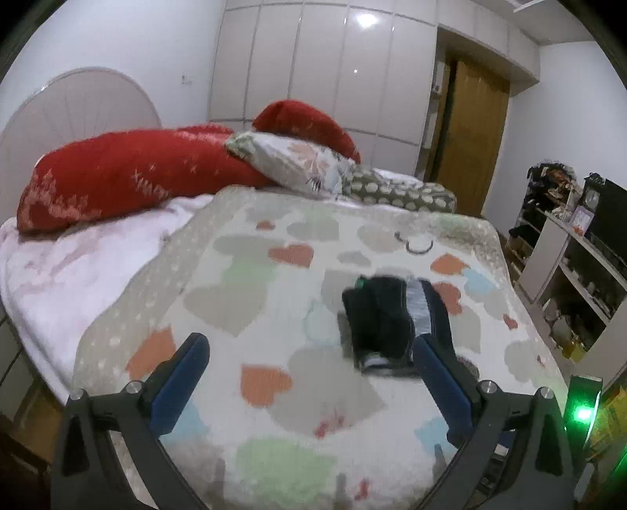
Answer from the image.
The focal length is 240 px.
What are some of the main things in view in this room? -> A bed, pillows, folded dark clothing, a door, shelves and a dark screen
Compare the depth of the spot at <167, 116> and the spot at <388, 163>; which is closer to the camera? Answer in JSON. -> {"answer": "spot at <167, 116>"}
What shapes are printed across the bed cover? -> The bed cover is printed with hearts.
The pants at <386, 320>: more than 16 cm from the lens or not? Answer in JSON. -> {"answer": true}
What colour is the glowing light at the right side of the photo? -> The glowing light is green.
